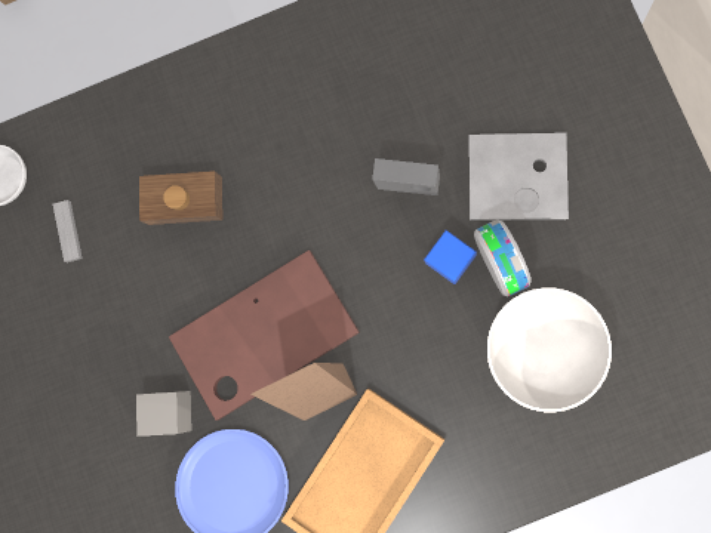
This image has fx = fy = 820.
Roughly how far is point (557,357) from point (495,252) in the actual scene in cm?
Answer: 15.7 centimeters
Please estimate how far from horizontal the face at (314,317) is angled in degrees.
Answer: 0 degrees
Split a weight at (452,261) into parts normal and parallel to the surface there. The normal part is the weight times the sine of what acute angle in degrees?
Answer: 90 degrees
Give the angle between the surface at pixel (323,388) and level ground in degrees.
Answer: 77 degrees
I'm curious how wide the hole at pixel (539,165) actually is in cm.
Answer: 1.6 centimeters
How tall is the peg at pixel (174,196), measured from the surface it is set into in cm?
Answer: 1.3 centimeters
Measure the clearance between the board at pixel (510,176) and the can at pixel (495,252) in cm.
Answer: 1.7 centimeters
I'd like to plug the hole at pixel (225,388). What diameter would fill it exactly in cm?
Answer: 2.9 centimeters
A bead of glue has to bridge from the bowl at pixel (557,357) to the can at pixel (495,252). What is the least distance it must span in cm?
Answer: 0.6 centimeters
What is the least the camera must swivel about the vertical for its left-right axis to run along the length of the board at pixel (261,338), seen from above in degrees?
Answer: 31 degrees
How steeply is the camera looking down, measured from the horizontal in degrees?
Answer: 79 degrees
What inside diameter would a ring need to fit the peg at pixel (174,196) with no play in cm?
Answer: 2.7 centimeters
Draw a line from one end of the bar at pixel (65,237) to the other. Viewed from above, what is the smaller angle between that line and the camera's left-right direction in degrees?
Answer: 76 degrees
